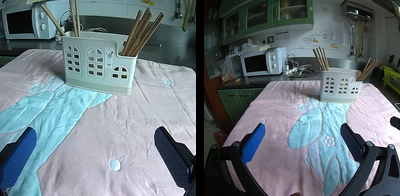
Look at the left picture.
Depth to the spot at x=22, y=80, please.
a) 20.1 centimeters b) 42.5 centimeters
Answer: b) 42.5 centimeters
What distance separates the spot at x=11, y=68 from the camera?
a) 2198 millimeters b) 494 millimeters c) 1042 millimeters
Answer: b) 494 millimeters
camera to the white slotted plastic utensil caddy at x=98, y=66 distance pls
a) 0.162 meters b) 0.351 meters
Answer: b) 0.351 meters
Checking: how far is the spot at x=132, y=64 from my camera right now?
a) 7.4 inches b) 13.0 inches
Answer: b) 13.0 inches
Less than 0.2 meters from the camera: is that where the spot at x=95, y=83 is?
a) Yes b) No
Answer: b) No
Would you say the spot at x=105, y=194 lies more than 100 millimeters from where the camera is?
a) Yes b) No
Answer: a) Yes
